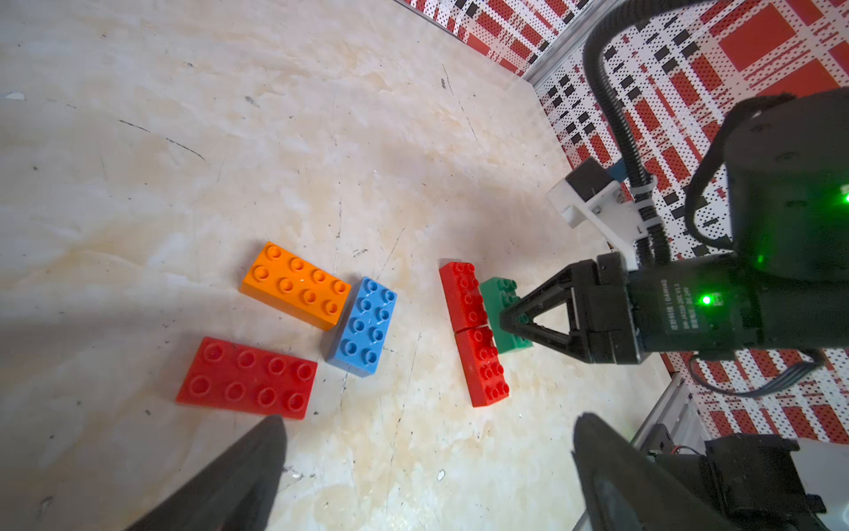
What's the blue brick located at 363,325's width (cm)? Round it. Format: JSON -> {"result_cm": 3}
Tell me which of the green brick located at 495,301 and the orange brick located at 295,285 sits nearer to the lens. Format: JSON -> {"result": "orange brick"}
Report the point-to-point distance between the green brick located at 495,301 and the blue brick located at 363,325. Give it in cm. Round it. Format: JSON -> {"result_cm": 13}
